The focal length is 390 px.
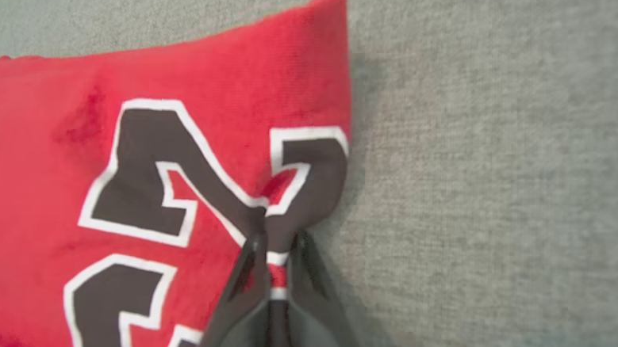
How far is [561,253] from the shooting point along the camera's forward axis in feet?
0.266

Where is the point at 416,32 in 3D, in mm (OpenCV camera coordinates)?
(27, -36, 107)

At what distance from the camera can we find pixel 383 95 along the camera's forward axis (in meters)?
0.106

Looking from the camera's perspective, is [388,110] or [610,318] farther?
[388,110]

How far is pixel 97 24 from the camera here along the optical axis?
19.0 cm

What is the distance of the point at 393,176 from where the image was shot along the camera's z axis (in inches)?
3.92

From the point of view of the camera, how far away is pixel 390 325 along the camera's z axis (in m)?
0.091

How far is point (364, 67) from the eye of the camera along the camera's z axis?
0.362 feet

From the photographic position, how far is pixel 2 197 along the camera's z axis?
13.5 centimetres

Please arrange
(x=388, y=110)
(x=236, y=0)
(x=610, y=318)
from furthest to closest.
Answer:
(x=236, y=0), (x=388, y=110), (x=610, y=318)

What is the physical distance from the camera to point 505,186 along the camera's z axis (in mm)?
88

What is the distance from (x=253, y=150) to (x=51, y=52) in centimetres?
18.1

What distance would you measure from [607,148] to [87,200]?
0.137 m

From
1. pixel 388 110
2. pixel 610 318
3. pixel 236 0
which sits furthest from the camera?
pixel 236 0

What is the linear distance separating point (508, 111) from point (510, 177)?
0.59 inches

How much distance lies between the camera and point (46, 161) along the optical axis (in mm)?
130

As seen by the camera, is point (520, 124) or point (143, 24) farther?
point (143, 24)

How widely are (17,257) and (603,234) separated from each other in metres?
0.169

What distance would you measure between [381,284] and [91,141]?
0.342ft

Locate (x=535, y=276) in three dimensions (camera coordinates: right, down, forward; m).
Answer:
(0.045, 0.021, 0.082)

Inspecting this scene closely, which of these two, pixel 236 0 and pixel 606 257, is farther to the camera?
pixel 236 0

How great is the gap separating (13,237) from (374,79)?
0.136 metres

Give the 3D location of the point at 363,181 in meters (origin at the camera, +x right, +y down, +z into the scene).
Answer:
(0.014, 0.002, 0.102)
